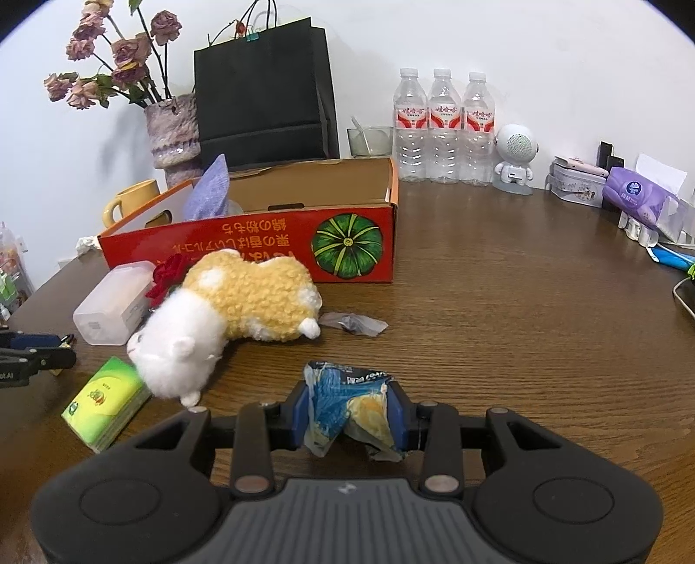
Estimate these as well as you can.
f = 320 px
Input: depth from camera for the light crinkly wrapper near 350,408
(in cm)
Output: 12.0 centimeters
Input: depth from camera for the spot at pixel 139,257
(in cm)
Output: 28.9 centimeters
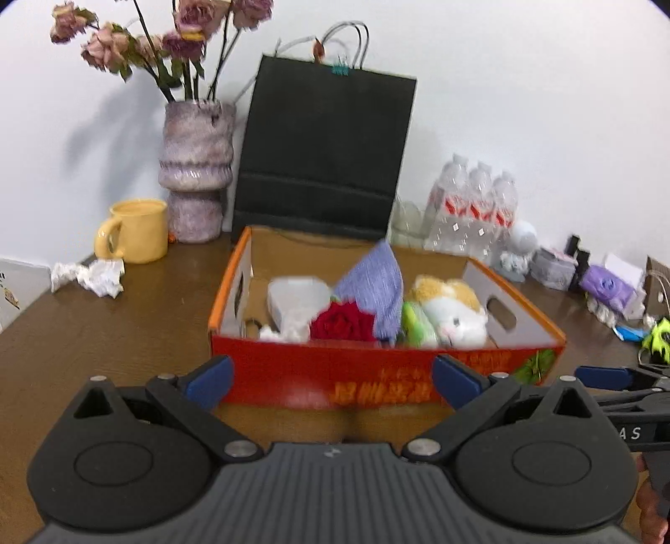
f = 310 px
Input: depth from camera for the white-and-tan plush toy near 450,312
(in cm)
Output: 30.9 centimeters
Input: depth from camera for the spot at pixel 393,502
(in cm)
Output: 4.4 centimeters
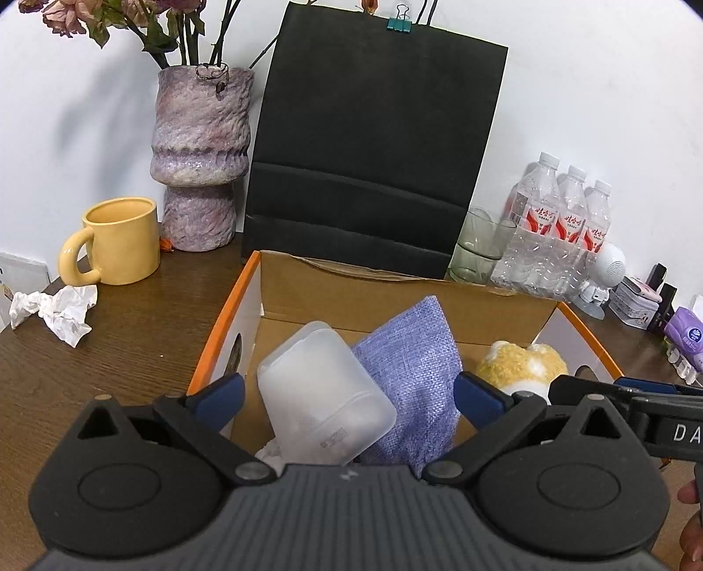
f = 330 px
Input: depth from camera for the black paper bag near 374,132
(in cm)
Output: 32.3 centimeters
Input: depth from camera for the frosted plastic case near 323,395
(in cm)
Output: 18.1 centimeters
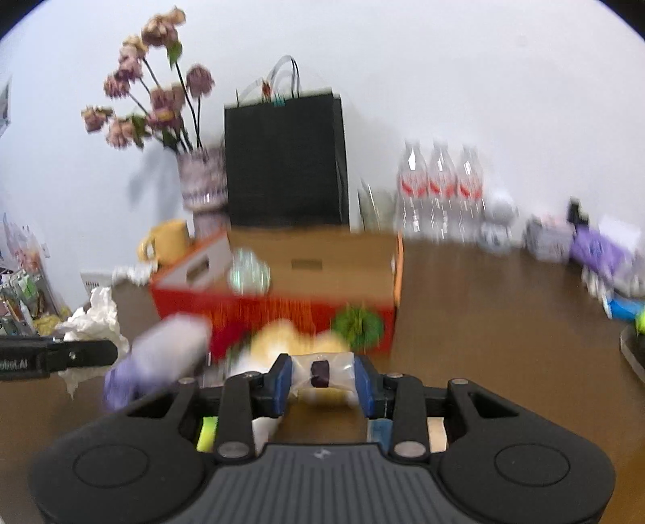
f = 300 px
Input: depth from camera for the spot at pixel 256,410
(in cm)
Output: 8.9 centimeters
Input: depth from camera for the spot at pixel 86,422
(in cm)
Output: 23.4 centimeters
